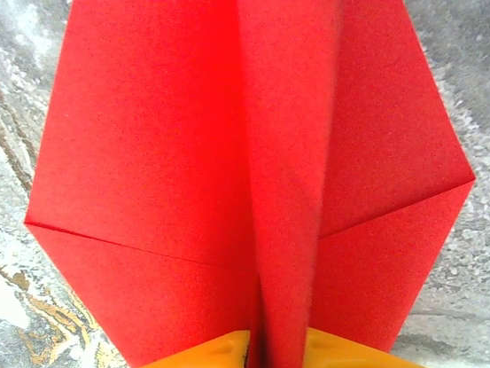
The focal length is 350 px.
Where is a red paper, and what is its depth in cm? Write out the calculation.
Location: (236, 144)
Endpoints: (27, 212), (456, 212)
Span in the image = 456 − 27 = 429 px
True span ≈ 10.9 cm
Depth = focal length × true span / span in the image = 350 × 10.9 / 429 = 8.9 cm
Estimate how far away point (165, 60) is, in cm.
8.0
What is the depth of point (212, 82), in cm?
8.0
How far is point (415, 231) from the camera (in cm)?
8.1
